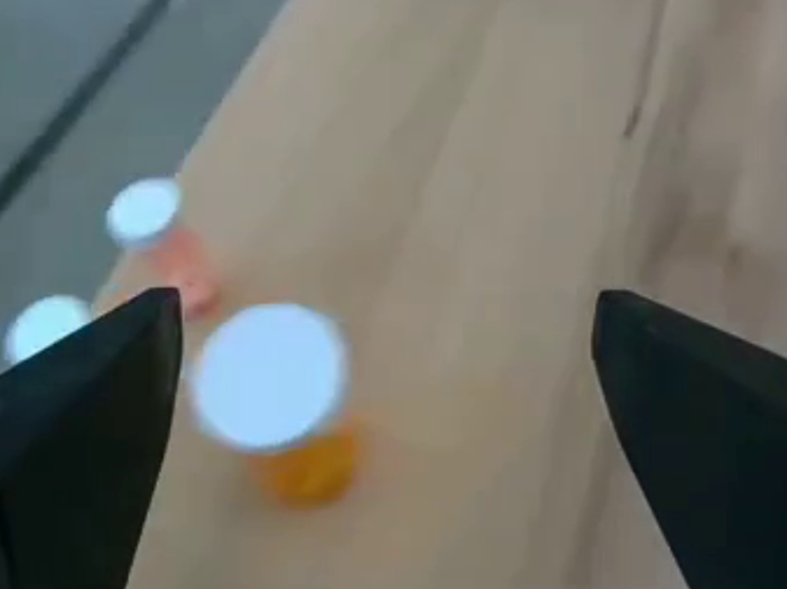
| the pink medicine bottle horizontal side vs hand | Left. |
